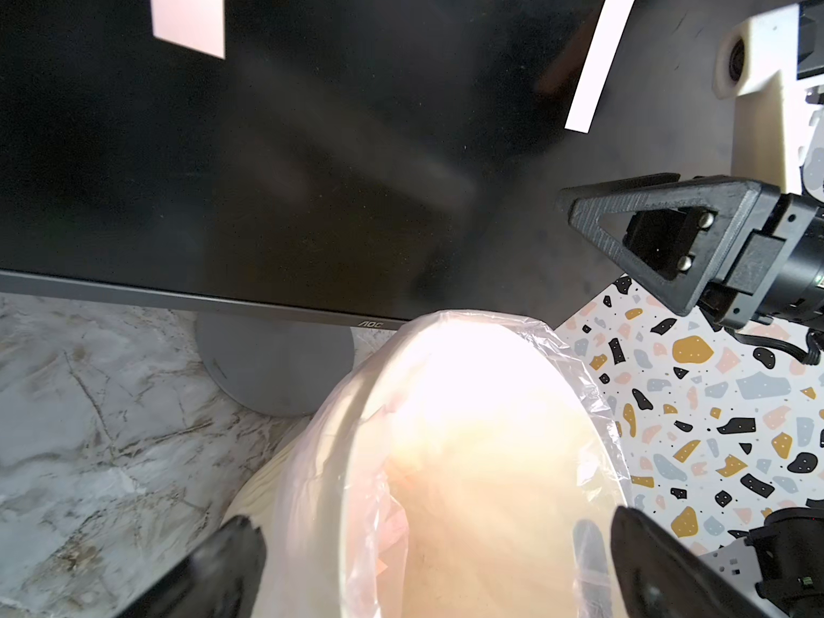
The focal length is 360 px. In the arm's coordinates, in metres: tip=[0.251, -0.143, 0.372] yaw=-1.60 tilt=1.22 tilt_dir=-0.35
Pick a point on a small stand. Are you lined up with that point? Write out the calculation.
Small stand: pixel (277, 364)
Going straight down, the gripper lands at: (330, 550)
Error right in the image ≈ 0.030 m (measured in the arm's xy plane; from this camera angle, the point appears left of the landing spot)
Error up in the image ≈ 0.210 m
Image right, in the arm's axes = (cos(yaw), sin(yaw)) = (cos(-1.60), sin(-1.60)) = (-0.029, -1.000)
Image up, in the arm's axes = (-sin(yaw), cos(yaw)) = (1.000, -0.029)
Move = error right * image right + error up * image up = 0.030 * (-0.029, -1.000) + 0.210 * (1.000, -0.029) = (0.209, -0.036) m
Goal = tip + move = (0.251, -0.143) + (0.209, -0.036) = (0.460, -0.179) m
Length of the move = sqrt(0.209^2 + (-0.036)^2) = 0.212 m
Lined up (within 0.02 m)? 0.212 >= 0.02, so no
